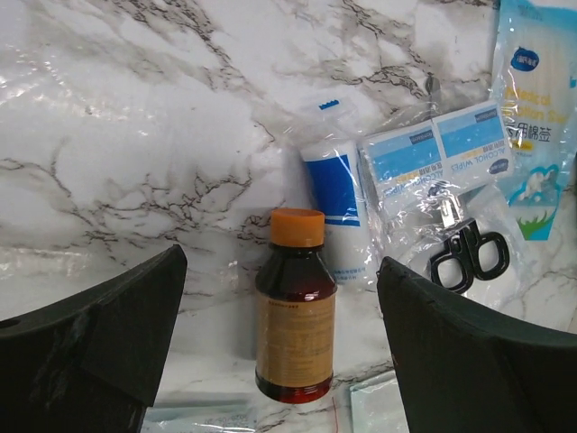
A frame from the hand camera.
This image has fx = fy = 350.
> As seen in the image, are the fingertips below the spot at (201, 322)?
No.
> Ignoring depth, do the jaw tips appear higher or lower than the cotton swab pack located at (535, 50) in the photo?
Lower.
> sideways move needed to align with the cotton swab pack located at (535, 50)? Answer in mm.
178 millimeters to the right.
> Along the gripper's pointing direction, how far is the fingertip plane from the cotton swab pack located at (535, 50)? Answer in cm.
16.7 centimeters.
